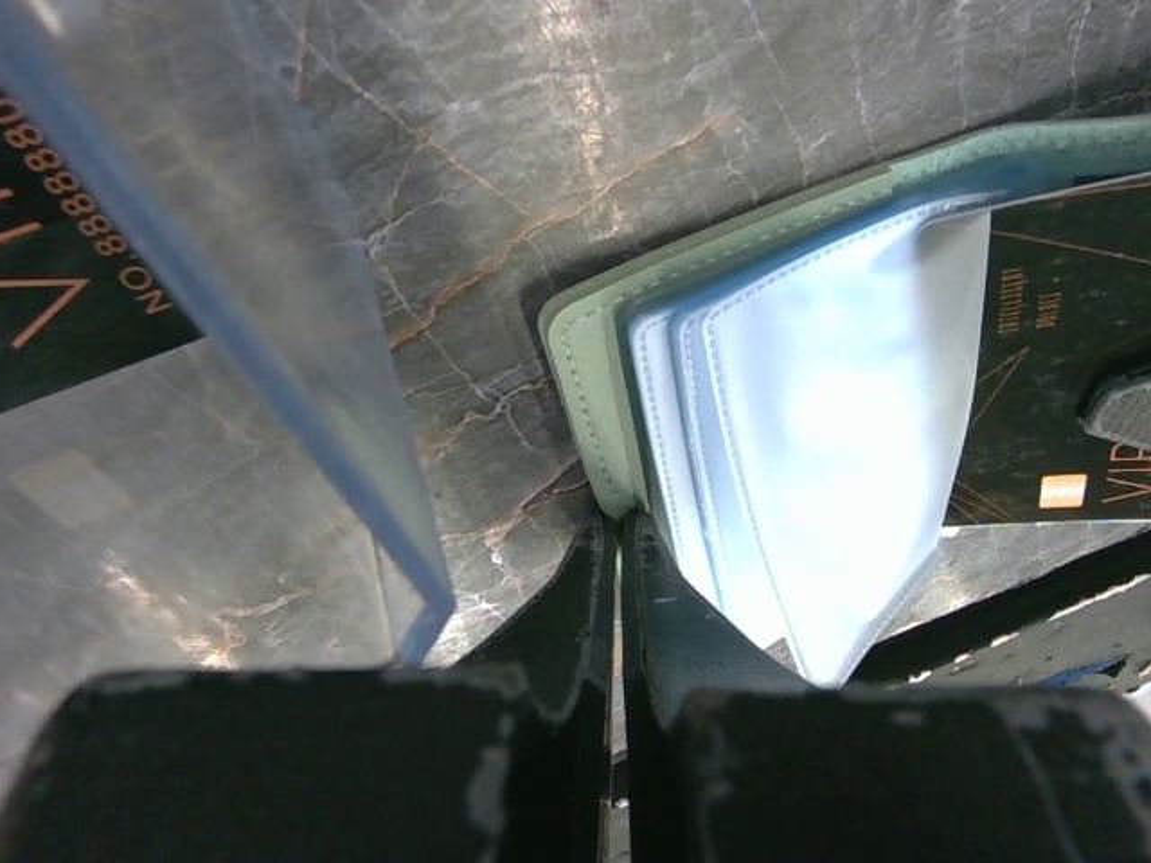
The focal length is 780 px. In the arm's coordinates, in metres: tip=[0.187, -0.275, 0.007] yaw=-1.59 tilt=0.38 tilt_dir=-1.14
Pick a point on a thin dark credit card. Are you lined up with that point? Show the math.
Thin dark credit card: pixel (1135, 261)
Going straight down, the gripper lands at: (614, 518)
Offset right in the picture ≈ 0.082 m
Offset up in the picture ≈ 0.052 m
Picture right, in the arm's axes = (cos(yaw), sin(yaw)) = (cos(-1.59), sin(-1.59)) = (-0.019, -1.000)
Picture up, in the arm's axes = (-sin(yaw), cos(yaw)) = (1.000, -0.019)
Move = offset right · picture right + offset up · picture up = 0.082 · (-0.019, -1.000) + 0.052 · (1.000, -0.019) = (0.050, -0.083) m
New position = tip + move = (0.187, -0.275) + (0.050, -0.083) = (0.237, -0.358) m
Distance to move = √(0.050² + (-0.083)²) = 0.097 m
Lined up (within 0.02 m)? 0.097 ≥ 0.02, so no
